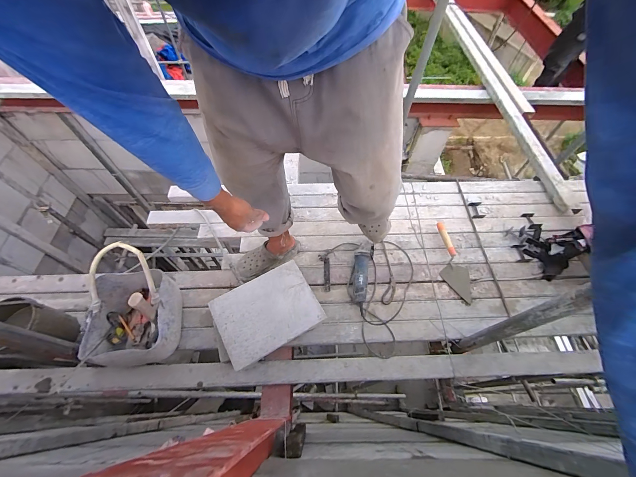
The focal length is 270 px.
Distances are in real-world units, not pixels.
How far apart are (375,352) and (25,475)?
46.52 inches

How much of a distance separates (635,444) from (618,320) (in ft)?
0.21

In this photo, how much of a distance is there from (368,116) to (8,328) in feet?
3.18

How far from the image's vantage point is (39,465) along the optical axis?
0.89 meters

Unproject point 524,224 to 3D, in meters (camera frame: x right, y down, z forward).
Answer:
(1.021, -0.067, 1.353)

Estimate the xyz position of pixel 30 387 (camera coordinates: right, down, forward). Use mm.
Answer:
(-1009, 524, 955)

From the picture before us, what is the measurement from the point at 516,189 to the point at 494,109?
699 millimetres

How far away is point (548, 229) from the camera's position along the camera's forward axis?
1287mm

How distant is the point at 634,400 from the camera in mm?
141

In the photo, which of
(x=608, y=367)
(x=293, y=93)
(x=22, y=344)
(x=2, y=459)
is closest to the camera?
(x=608, y=367)

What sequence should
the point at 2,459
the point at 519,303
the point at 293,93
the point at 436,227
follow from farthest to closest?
1. the point at 436,227
2. the point at 519,303
3. the point at 2,459
4. the point at 293,93

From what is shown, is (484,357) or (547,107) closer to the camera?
(484,357)

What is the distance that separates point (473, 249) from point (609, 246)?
1.25 m

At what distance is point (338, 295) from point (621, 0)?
1090mm

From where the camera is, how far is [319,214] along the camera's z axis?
1.38 metres

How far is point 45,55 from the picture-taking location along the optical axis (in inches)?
9.59

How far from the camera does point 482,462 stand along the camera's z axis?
729 mm

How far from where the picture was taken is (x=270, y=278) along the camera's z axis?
106.3cm

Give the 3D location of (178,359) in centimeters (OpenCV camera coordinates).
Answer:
(-54.3, 47.5, 106.2)

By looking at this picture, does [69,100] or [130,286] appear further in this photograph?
[130,286]

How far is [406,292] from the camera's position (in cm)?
116.3

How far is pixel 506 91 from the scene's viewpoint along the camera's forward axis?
1869mm

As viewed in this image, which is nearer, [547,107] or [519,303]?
[519,303]
